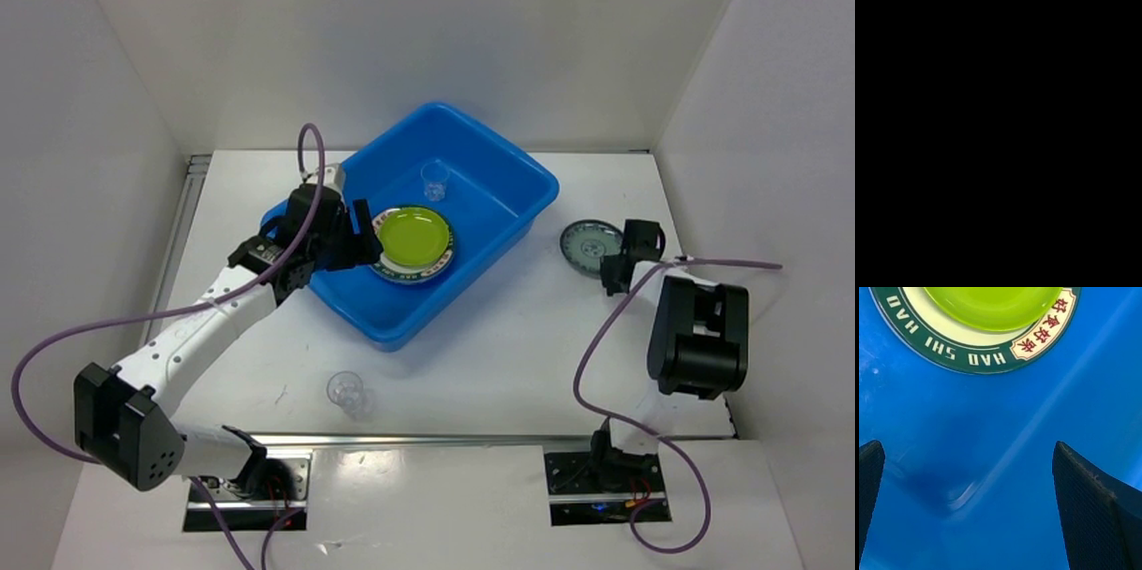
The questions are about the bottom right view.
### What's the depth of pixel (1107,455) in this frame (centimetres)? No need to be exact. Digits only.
28

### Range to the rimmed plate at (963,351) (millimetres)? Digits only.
312

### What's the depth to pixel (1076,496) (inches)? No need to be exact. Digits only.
5

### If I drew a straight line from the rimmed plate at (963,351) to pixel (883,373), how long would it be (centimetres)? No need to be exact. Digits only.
7

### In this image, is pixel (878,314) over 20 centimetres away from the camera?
yep

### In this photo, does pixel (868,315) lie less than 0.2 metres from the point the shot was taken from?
nope

